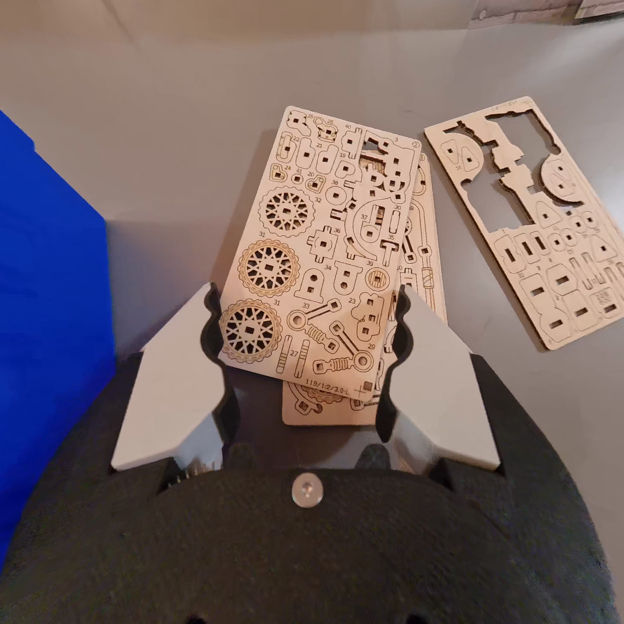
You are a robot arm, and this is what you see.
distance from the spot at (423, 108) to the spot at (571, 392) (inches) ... 8
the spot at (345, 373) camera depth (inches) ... 5
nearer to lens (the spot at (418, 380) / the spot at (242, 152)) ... spot at (418, 380)
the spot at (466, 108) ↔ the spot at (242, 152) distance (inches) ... 7
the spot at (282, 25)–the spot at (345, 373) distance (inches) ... 10
